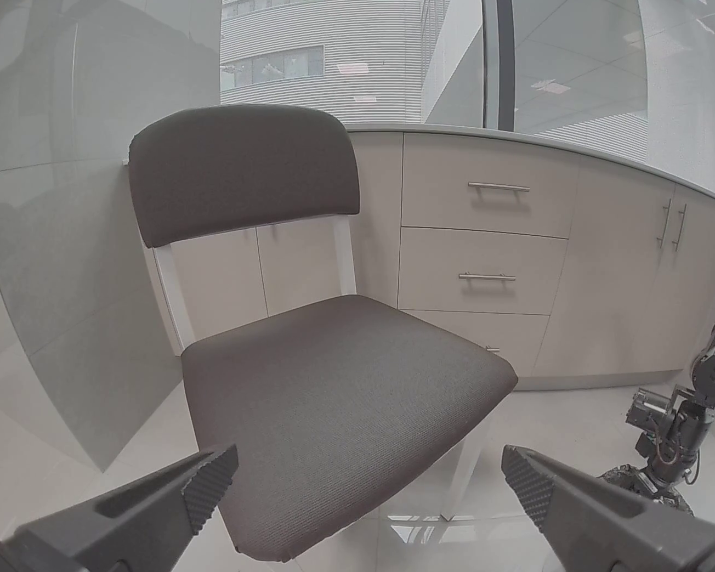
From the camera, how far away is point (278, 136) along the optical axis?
1.422 ft

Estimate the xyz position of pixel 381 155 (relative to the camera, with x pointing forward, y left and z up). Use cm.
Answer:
(63.0, -5.4, 30.3)

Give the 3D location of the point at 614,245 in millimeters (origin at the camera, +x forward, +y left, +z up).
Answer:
(615, -711, 128)

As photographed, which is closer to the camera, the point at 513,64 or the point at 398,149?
the point at 398,149

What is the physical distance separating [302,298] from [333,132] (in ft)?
1.49

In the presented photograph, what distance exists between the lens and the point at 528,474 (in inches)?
2.69

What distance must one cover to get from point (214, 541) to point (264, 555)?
54.2 cm

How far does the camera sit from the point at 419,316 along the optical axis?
30.45 inches

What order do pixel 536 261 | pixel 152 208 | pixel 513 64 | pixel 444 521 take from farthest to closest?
pixel 513 64
pixel 536 261
pixel 444 521
pixel 152 208

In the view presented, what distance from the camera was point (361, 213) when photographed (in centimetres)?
69.0

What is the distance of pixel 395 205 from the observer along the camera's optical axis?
671 millimetres

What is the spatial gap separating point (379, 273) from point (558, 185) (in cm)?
51.3

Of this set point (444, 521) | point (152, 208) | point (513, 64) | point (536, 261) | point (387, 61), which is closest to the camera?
point (152, 208)

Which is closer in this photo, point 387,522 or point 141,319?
point 387,522

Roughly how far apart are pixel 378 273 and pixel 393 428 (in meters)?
0.52

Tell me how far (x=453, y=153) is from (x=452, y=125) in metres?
0.06

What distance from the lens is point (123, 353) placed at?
685mm

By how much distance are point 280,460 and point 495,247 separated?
66.9 cm

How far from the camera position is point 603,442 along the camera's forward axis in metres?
0.62

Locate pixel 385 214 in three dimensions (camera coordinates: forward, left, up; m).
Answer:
(0.684, -0.067, 0.174)

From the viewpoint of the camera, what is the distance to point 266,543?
14.6 centimetres

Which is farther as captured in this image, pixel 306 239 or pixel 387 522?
pixel 306 239

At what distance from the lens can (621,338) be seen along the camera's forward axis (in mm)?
709
